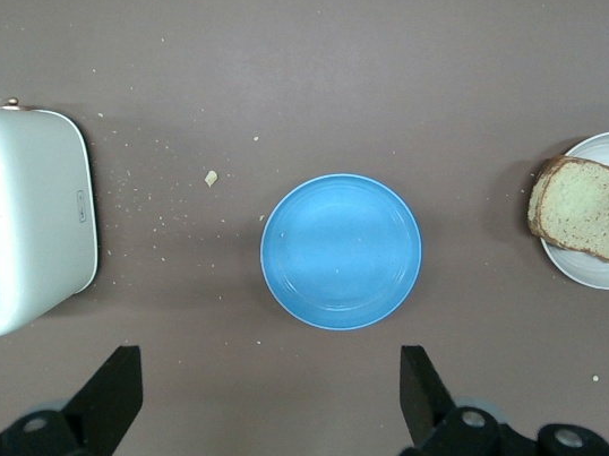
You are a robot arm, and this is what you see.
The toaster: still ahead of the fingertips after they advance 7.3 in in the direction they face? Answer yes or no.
yes
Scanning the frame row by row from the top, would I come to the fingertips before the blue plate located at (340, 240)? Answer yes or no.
no
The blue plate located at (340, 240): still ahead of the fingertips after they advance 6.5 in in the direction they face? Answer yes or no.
yes
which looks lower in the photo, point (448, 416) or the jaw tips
point (448, 416)
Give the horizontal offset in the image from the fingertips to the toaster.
left by 10.0 in
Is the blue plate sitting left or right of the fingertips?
right
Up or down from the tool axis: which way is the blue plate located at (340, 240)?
down
